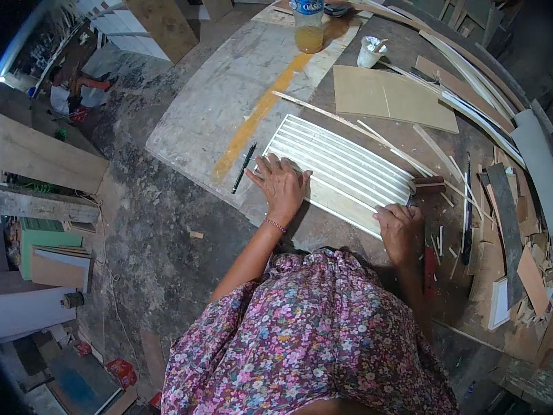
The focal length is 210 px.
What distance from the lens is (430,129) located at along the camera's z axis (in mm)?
431

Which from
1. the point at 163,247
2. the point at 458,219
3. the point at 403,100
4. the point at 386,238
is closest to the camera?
the point at 386,238

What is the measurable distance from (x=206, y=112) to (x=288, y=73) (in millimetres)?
279

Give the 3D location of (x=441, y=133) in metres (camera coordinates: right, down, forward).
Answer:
(0.445, -0.209, 0.424)

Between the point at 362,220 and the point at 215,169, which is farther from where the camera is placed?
the point at 215,169

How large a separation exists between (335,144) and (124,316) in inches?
92.36

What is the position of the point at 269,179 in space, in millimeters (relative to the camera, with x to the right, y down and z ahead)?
(-14, -54, 410)

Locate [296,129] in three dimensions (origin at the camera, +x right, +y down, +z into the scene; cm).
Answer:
(4.6, -17.9, 46.6)

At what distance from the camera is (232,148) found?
54.7 centimetres

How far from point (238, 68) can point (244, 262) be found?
0.600m

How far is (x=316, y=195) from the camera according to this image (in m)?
0.447

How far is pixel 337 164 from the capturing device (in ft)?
1.461

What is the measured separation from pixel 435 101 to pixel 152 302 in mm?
2166

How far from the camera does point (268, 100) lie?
0.557 m

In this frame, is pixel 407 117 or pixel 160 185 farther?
pixel 160 185

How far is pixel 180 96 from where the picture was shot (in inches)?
23.62

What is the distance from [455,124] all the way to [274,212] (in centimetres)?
57.8

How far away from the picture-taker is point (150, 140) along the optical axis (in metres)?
0.598

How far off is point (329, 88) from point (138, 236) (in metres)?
1.788

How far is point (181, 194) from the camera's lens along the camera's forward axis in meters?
1.500

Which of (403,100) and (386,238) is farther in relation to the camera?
(403,100)

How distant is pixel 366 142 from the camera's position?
0.449 meters

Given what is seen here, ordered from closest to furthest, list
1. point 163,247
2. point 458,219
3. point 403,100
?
point 458,219 < point 403,100 < point 163,247
